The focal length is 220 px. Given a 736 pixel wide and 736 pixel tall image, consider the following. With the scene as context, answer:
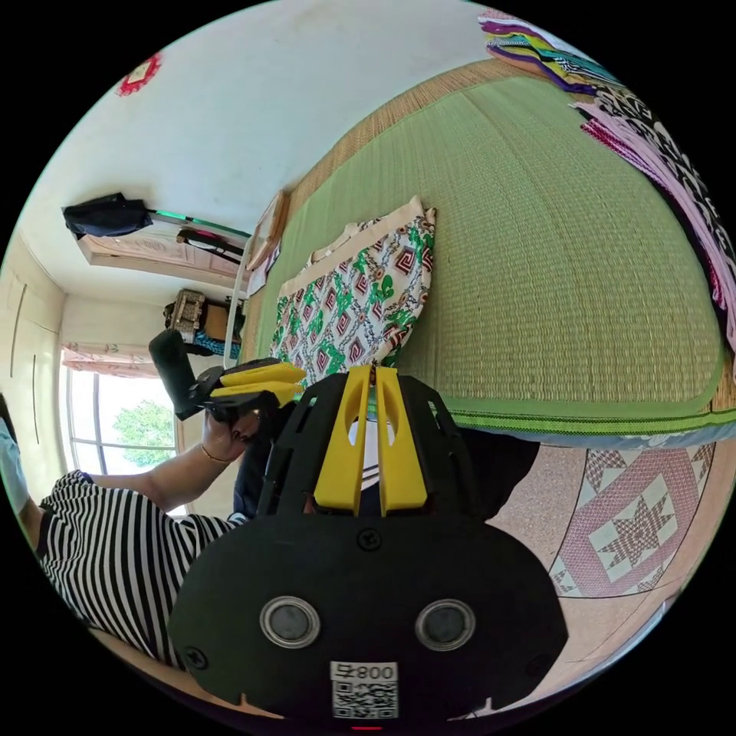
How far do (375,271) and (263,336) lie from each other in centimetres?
82.7

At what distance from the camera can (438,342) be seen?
1.137 feet

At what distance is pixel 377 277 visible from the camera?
44.1 centimetres

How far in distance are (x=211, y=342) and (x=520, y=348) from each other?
128.93 inches

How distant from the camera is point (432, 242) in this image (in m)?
0.359

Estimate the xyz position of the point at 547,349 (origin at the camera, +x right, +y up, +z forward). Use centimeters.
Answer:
(24.1, 3.3, 22.0)

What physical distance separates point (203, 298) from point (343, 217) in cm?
262.8

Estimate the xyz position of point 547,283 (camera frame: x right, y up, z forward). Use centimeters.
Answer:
(25.3, 12.7, 21.5)

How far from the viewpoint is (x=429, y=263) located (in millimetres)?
358

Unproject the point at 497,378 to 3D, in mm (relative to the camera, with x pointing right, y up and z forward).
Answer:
(189, -5, 270)

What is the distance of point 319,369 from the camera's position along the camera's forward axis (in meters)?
0.588

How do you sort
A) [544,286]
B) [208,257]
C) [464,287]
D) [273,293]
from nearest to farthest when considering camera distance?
[544,286] < [464,287] < [273,293] < [208,257]

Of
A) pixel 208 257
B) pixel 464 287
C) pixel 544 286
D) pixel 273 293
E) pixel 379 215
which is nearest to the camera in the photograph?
pixel 544 286

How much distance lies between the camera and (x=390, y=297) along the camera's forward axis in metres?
0.409

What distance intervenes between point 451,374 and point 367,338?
0.656 feet

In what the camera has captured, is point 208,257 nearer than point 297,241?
No

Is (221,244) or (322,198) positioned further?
(221,244)

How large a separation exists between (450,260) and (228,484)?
4.539 metres

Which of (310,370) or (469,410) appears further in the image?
(310,370)

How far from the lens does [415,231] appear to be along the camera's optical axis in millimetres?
370

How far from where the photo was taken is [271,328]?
0.961 metres

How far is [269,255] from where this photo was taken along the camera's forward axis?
3.763 ft

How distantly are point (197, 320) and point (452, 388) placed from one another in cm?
303.9
